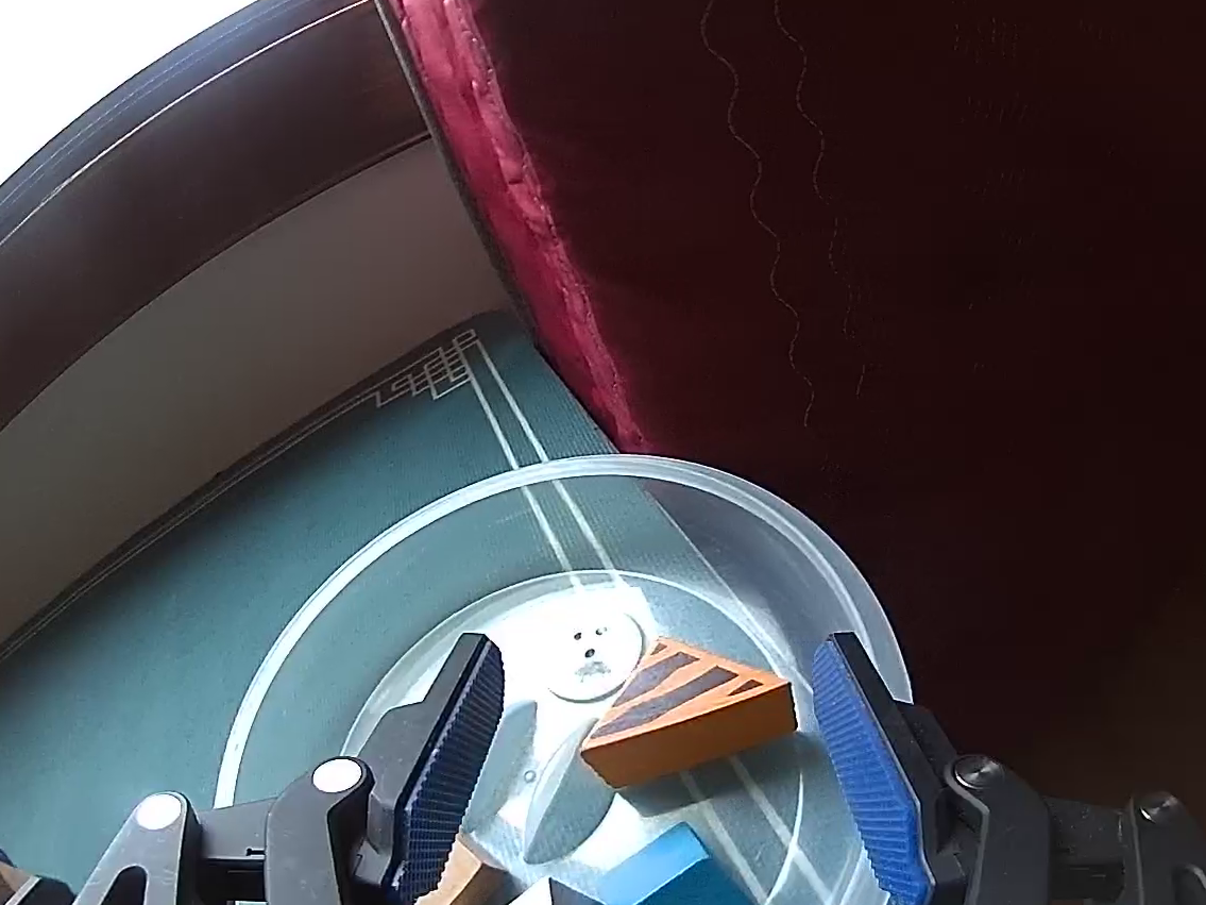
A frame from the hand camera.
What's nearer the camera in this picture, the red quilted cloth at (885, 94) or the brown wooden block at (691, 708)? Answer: the brown wooden block
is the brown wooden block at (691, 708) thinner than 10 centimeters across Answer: yes
